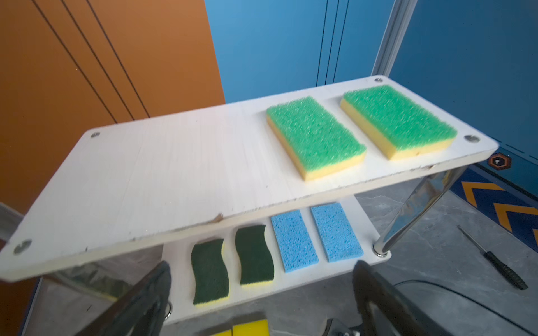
If pixel size alone were used to judge real size, would that method underestimate or overestimate the green-topped sponge at column 402, row 127 relative to the green sponge at column 253, row 251?
overestimate

If the image were flipped top to bottom before planning, on which side, left or right, would the green-topped sponge at column 402, row 127 appear?
right

If the picture were mirrored horizontally, on which side of the green-topped sponge at column 402, row 127 would the green sponge at column 253, row 251 show up, right or left?
right

Towing the green sponge at column 253, row 251 and the green-topped sponge at column 402, row 127 away from the lens together, is the green sponge at column 253, row 251 the trailing one?
no

